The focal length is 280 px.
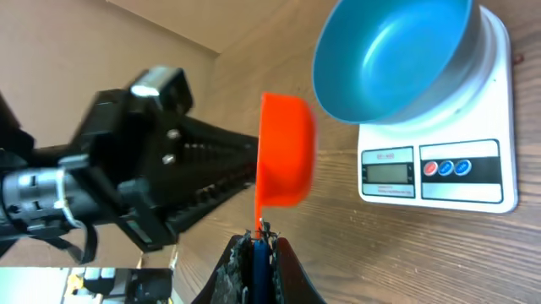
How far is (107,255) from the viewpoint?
2.589 ft

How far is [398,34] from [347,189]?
20.3 cm

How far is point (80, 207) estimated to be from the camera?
6.10 inches

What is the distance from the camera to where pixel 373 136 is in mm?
335

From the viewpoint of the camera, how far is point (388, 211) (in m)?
0.322

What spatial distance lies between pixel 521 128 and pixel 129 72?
881 millimetres

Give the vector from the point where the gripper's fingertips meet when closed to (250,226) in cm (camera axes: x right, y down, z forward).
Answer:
(-3.5, 12.1, 46.7)

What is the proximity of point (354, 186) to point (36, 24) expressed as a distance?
2.769ft

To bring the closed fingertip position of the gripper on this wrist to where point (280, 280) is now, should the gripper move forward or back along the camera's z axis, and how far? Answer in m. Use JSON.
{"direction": "back", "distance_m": 0.033}

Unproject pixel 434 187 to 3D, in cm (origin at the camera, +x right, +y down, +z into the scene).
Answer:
(16.5, 3.6, 27.0)

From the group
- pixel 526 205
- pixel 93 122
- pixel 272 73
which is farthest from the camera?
pixel 272 73

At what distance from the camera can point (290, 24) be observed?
1.973 ft

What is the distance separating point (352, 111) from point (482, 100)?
117 millimetres

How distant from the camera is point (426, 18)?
0.285 m

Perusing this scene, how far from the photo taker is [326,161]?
42.3 centimetres

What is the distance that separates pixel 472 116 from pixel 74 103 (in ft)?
2.823

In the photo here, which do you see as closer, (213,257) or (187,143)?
(187,143)

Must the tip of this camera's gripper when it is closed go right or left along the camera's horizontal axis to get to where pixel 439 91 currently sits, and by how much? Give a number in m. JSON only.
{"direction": "right", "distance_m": 0.144}

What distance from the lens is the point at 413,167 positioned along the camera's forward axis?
0.946ft

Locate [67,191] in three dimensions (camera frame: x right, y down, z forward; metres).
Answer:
(-0.113, 0.023, 0.153)

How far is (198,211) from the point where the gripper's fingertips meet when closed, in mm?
84

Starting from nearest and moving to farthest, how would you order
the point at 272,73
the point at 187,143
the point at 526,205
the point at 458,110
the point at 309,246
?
the point at 187,143, the point at 526,205, the point at 458,110, the point at 309,246, the point at 272,73

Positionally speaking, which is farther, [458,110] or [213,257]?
[213,257]

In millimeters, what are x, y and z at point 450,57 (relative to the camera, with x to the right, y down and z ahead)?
(134, -69, 199)

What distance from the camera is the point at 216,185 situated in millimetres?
169

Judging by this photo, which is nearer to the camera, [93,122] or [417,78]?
[93,122]
